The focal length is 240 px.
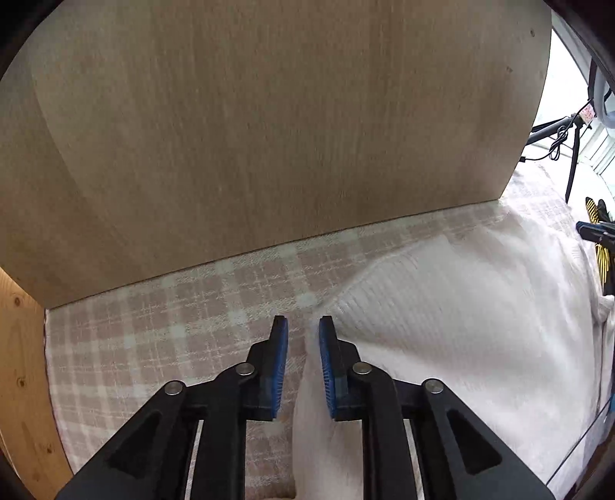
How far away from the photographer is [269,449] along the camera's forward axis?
4.71 inches

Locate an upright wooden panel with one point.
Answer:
(269,134)

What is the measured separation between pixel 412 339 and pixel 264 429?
4.44 inches

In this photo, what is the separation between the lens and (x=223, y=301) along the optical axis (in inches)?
6.40

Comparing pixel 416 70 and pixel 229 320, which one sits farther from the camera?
pixel 229 320

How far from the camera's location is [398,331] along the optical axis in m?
0.128

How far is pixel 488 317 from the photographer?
0.444 feet

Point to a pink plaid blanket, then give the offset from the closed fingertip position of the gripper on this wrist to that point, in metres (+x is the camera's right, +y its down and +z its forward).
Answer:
(173,327), offset (-0.098, 0.015, 0.021)

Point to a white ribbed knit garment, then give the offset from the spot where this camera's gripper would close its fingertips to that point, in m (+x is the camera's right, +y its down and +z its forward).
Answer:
(461,307), offset (0.112, -0.001, 0.009)

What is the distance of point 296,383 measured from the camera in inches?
5.51

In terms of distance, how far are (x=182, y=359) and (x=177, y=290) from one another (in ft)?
0.177

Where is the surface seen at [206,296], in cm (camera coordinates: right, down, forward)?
(-7.3, 2.7, 16.4)

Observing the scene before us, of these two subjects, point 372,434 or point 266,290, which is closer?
point 372,434

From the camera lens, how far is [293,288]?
0.558 ft

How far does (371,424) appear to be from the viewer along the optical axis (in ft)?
0.175

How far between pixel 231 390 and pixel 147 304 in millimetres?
135

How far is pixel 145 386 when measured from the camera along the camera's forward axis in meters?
0.131

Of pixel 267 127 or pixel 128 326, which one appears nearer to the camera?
pixel 267 127

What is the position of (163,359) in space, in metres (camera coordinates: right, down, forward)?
(-0.106, 0.074, 0.141)

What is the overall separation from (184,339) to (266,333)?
6.2cm
